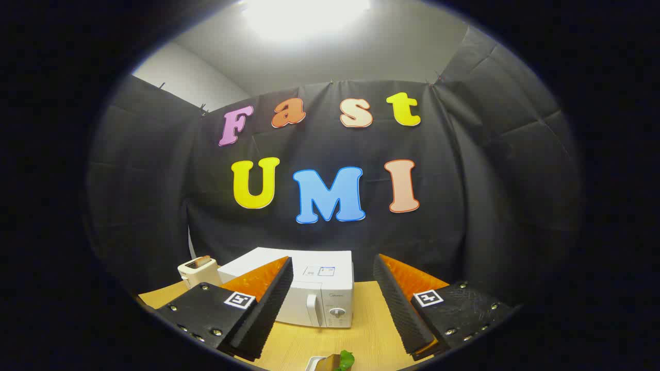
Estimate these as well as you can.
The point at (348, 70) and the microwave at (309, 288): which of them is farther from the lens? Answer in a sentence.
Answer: Of the point at (348, 70) and the microwave at (309, 288), the one with the larger depth is the point at (348, 70).
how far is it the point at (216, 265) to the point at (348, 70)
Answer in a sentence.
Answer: Measured in 3D, the distance from the point at (216, 265) to the point at (348, 70) is 254.6 cm.
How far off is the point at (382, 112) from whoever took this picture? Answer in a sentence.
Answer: The range from the camera to the point at (382, 112) is 82.5 cm.
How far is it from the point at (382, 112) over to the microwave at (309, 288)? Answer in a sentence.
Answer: The distance separating the point at (382, 112) and the microwave at (309, 288) is roughly 97.5 cm.
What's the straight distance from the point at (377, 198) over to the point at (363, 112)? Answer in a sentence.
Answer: The segment joining the point at (377, 198) and the point at (363, 112) has a length of 54.5 cm.
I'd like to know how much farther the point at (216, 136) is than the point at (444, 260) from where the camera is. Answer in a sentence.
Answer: Relative to the camera, the point at (216, 136) is deeper than the point at (444, 260) by 22.9 cm.
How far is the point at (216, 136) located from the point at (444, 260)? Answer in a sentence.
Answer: The distance of the point at (216, 136) from the point at (444, 260) is about 165.0 cm.
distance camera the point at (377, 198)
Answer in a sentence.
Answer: The z-distance from the camera to the point at (377, 198) is 79.1 cm.
